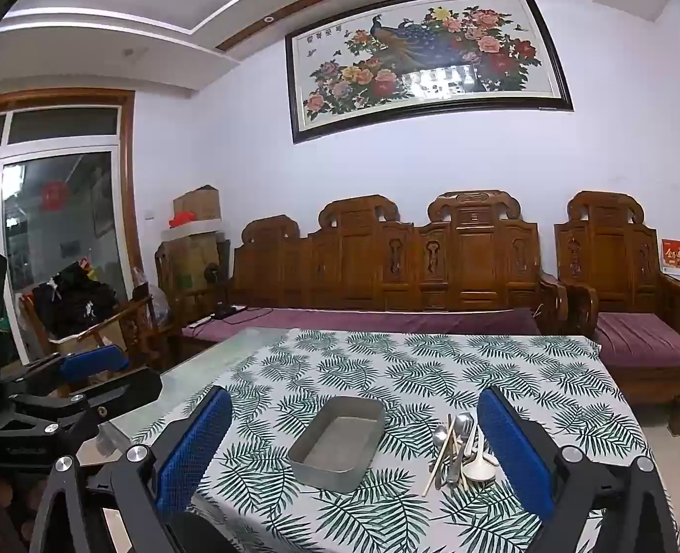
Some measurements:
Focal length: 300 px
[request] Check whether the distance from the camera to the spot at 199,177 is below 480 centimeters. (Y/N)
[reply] Y
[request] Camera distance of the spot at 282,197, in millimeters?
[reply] Depth: 2104 millimeters.
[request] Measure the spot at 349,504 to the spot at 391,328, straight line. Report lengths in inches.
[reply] About 42.6 inches.
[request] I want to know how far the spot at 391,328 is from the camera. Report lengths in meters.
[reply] Maybe 1.415 meters.
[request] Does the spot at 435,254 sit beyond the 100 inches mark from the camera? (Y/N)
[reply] N
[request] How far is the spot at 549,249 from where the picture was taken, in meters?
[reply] The camera is 1.365 meters from the spot at 549,249.
